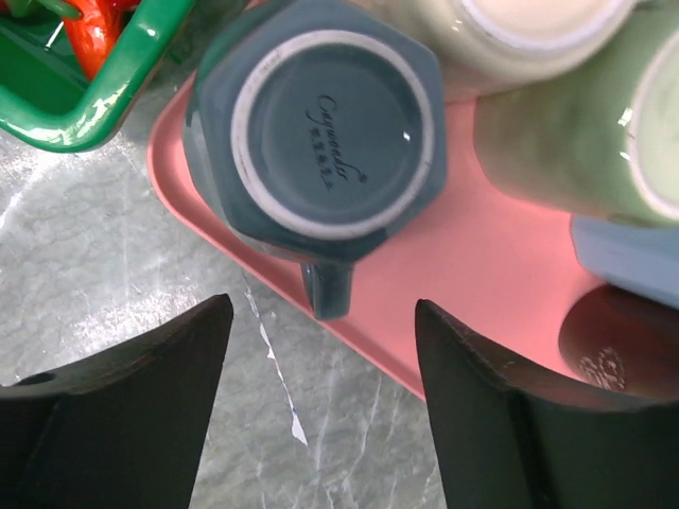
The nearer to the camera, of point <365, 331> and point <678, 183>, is point <678, 183>.
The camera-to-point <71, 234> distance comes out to 0.20m.
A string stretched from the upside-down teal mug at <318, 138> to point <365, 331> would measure 0.16m.
